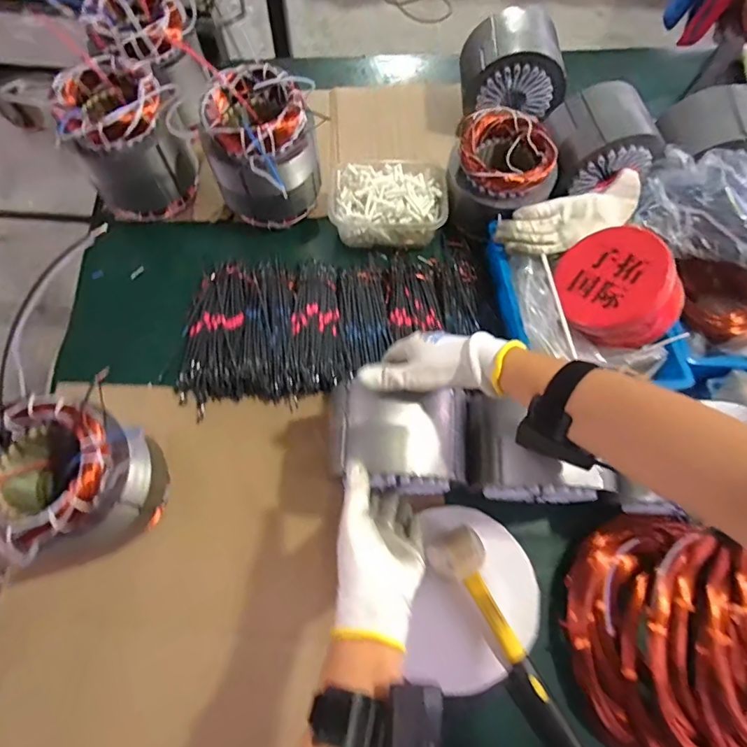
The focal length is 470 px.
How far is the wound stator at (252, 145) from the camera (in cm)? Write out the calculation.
Endpoints: (261, 61), (261, 227)
Actual span ≈ 24.0 cm
Span in the image = 227 - 61 = 166 px
Distance from the camera = focal length × actual span / span in the image = 470 × 24.0 / 166 = 68.0 cm
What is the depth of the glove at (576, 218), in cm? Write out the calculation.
Endpoints: (494, 240), (641, 185)
Actual span ≈ 20.9 cm
Span in the image = √((641 - 494)² + (240 - 185)²) = 157 px
Distance from the camera = focal length × actual span / span in the image = 470 × 20.9 / 157 = 62.6 cm
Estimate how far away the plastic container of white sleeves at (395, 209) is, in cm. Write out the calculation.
Endpoints: (328, 203), (448, 203)
Actual span ≈ 18.1 cm
Span in the image = 448 - 328 = 120 px
Distance from the camera = focal length × actual span / span in the image = 470 × 18.1 / 120 = 70.9 cm
